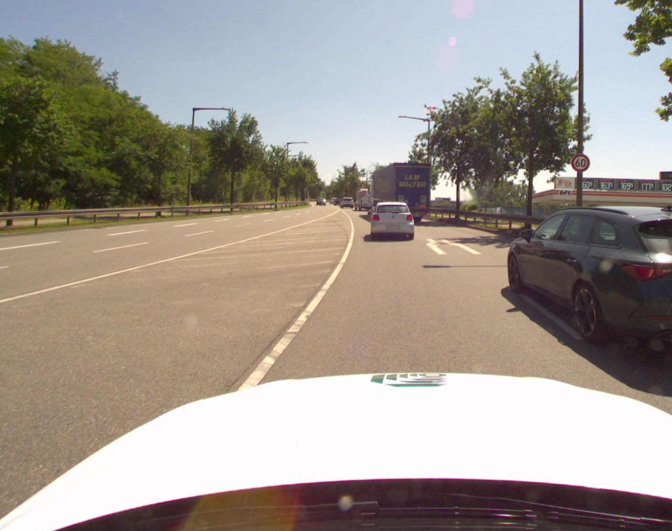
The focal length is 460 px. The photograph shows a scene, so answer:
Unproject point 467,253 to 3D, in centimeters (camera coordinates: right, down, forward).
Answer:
(378, -33, 1294)

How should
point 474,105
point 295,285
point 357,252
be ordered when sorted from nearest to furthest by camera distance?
point 295,285, point 357,252, point 474,105

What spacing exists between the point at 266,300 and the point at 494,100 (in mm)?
15637

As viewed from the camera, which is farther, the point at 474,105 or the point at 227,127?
the point at 227,127

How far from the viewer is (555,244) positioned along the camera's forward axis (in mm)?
5579

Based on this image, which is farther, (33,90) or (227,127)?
(227,127)

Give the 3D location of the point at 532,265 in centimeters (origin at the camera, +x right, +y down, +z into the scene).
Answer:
(281, 2, 632)

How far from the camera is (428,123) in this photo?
38.6 m

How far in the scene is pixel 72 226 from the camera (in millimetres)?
24771

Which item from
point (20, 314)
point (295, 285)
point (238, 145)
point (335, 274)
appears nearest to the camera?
point (20, 314)

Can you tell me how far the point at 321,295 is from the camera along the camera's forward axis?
757cm

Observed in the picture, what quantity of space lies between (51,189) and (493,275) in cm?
3122

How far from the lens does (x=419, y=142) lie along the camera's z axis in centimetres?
3208

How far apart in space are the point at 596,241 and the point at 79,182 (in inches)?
1439

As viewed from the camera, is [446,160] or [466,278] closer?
[466,278]

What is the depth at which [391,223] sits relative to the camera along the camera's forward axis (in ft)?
55.8

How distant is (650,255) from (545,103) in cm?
1688

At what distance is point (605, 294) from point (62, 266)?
11785 mm

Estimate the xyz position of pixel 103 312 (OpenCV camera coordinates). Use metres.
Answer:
(-3.06, 0.57, 6.95)

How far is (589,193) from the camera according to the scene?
1388 inches

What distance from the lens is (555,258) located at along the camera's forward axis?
555 centimetres

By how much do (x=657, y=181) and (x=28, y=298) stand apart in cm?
4182

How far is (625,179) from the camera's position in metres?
35.1
